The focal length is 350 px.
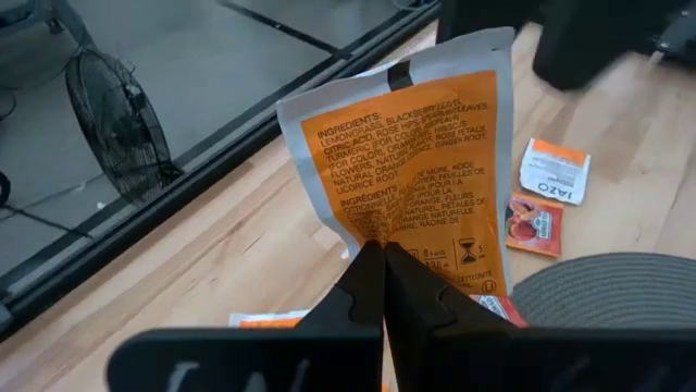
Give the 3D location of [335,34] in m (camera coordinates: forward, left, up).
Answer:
(2.242, 0.098, 1.053)

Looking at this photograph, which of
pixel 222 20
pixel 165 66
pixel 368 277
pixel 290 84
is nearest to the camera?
pixel 368 277

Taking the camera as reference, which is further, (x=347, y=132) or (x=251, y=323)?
(x=251, y=323)

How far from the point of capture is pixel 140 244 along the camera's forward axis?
34.8cm

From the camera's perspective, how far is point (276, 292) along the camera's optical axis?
31.1 centimetres

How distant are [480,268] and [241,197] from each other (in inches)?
12.24

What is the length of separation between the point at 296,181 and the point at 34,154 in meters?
1.951

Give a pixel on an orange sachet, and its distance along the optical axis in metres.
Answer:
(419, 163), 0.103 metres

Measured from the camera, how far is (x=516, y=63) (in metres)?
0.501

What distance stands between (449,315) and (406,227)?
1.91 inches

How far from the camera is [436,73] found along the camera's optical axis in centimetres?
9.6

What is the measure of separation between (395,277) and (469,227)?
0.040 meters

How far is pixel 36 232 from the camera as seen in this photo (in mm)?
1392

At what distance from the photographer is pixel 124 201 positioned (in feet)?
4.795

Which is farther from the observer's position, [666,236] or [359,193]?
[666,236]

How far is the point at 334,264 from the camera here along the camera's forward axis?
0.325 metres

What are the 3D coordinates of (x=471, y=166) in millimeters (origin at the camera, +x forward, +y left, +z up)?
(104, -36, 10)

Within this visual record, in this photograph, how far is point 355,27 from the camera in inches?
90.12
